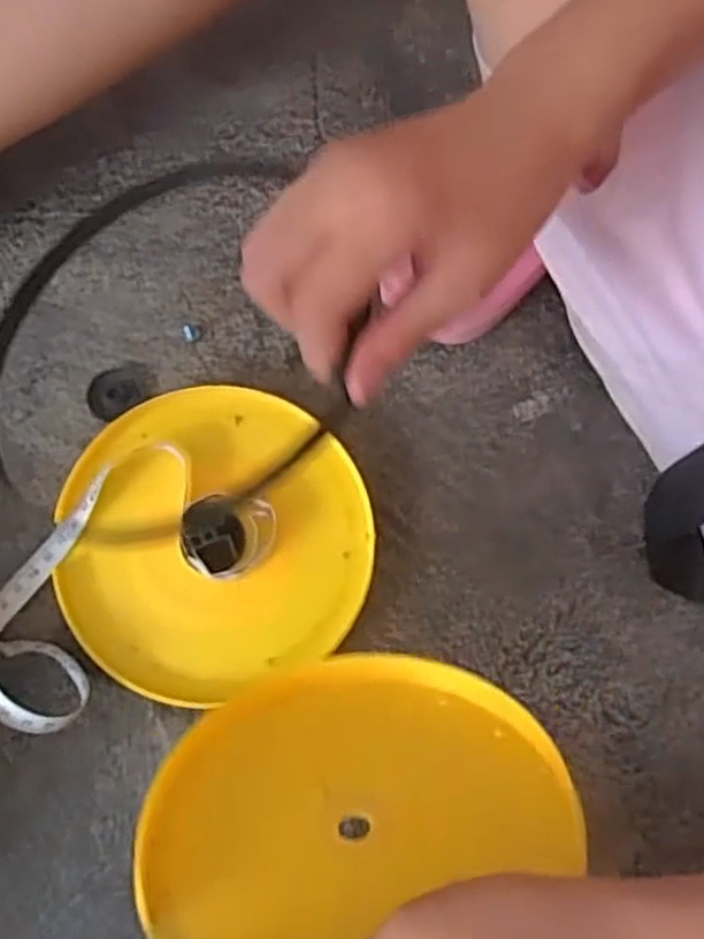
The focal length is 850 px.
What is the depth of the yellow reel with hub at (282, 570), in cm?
40.5
